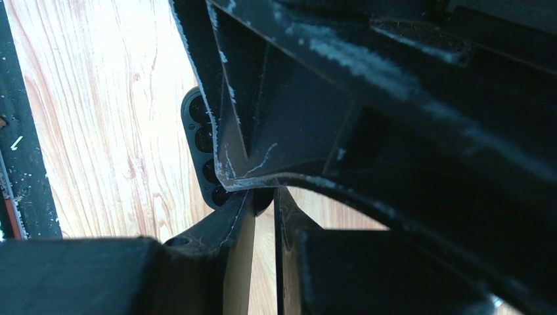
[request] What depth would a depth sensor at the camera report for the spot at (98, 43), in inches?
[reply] 7.9
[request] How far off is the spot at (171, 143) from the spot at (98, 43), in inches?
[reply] 3.4
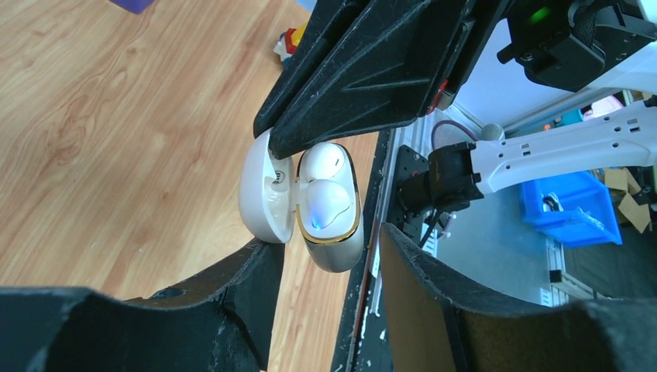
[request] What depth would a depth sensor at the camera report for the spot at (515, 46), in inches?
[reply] 8.9
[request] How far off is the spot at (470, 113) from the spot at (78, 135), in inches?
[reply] 29.7
